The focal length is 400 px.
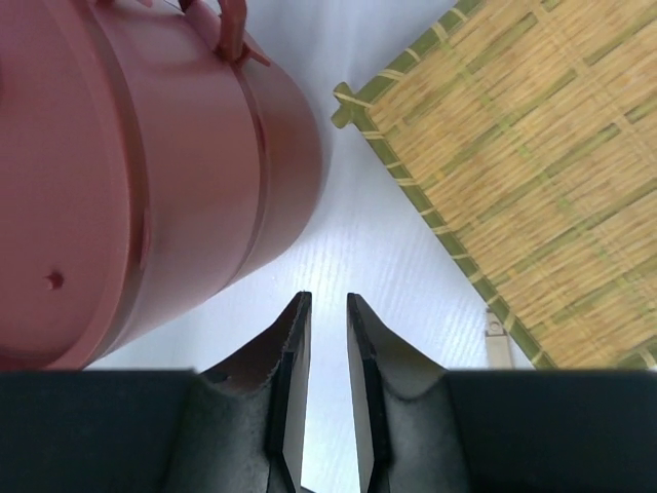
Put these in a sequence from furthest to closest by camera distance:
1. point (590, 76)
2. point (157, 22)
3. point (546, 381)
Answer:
point (590, 76) → point (157, 22) → point (546, 381)

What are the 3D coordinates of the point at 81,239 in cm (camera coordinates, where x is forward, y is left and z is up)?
(11.4, 7.2, 0.3)

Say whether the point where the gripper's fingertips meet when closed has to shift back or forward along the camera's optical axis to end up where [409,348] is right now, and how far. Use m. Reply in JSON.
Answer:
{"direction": "back", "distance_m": 0.054}

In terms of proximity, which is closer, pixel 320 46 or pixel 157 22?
pixel 157 22

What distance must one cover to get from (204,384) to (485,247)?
8.47 inches

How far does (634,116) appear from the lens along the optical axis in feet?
0.638

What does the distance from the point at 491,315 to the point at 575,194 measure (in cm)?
8.2

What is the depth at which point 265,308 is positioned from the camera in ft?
0.954

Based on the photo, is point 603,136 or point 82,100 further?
point 603,136

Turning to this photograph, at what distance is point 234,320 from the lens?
0.991 feet

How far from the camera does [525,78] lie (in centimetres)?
20.5

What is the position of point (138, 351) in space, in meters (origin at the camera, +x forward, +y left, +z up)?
(0.341, 0.166, -0.086)

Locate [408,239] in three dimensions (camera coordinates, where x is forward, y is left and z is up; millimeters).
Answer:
(247, -46, 7)

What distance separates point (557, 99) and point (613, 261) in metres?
0.089

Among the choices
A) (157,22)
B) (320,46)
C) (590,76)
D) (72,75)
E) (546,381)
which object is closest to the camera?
(546,381)

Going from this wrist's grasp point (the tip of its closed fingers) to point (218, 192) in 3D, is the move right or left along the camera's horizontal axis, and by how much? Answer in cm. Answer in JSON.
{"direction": "left", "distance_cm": 3.7}

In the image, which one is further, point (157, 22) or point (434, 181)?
point (434, 181)

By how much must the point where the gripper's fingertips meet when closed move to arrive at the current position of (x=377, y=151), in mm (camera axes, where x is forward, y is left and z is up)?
(76, -27, 75)

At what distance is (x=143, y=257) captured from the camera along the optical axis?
4.29 inches

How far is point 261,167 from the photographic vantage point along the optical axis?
0.166 metres

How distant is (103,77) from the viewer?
0.094 meters

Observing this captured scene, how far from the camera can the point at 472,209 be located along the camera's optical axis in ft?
0.741

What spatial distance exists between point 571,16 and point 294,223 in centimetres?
17.4

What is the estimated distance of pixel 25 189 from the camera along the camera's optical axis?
0.118m

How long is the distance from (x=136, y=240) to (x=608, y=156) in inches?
8.62

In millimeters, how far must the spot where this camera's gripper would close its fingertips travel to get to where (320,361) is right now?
149

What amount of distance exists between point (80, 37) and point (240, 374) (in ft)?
0.283
